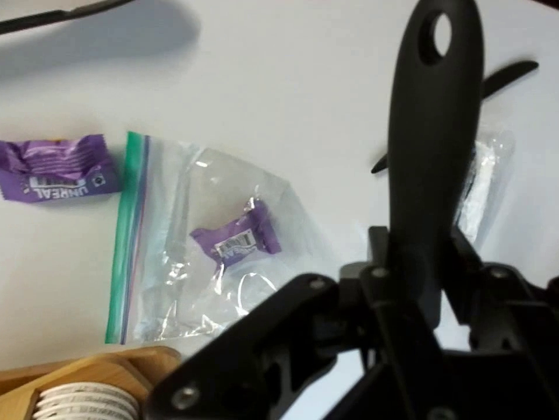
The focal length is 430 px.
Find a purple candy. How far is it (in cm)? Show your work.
Location: (54, 169)
Endpoints: (51, 141), (53, 201)
Apparent size = sqrt((53 - 51)^2 + (201 - 141)^2) = 60 px
True size ≈ 4.1 cm
Depth = focal length * true size / apparent size = 430 * 4.1 / 60 = 29.4 cm
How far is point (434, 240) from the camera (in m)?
0.15
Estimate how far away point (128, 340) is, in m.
0.36
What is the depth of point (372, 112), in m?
0.34
